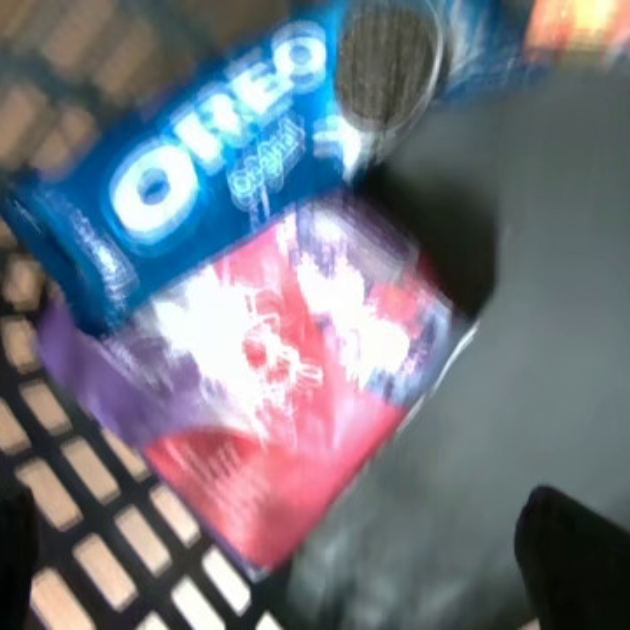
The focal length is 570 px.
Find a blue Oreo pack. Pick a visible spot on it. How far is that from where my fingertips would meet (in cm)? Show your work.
Where the fingertips would meet: at (269, 517), depth ≈ 9.5 cm
Blue Oreo pack: at (189, 174), depth ≈ 18.9 cm
Ahead = object depth − fingertip depth = 18.9 − 9.5 = 9.4 cm
Right of the fingertips ≈ -2.7 cm
Down from the fingertips ≈ -8.1 cm
Straight-line distance = √(ahead² + right² + down²) = √(9.4² + (-2.7)² + (-8.1)²) = 12.7 cm
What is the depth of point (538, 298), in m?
0.213
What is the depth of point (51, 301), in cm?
23.7
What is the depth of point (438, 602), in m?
0.241
